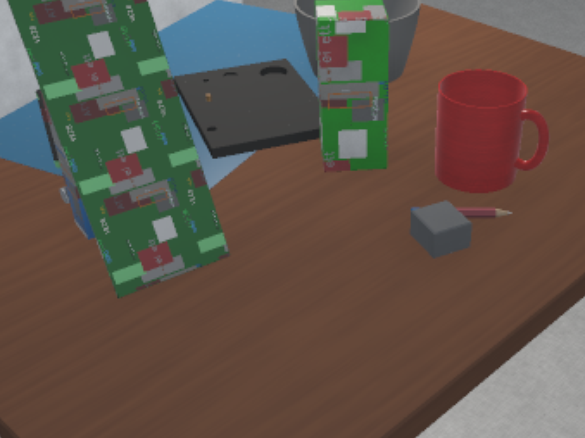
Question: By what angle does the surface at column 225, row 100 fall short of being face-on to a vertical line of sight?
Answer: 0 deg

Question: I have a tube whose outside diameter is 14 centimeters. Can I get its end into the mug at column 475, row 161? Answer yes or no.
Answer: no

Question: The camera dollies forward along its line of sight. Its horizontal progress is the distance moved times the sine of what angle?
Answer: 57 deg

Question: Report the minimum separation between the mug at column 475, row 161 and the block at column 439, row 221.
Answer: 6 centimeters

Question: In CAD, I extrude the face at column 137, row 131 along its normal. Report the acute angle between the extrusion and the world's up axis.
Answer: 63 deg

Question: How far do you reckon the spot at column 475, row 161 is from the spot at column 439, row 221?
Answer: 10 centimeters

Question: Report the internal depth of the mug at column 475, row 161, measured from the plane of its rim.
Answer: 9 centimeters

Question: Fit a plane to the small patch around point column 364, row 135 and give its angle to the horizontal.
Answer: 90 deg

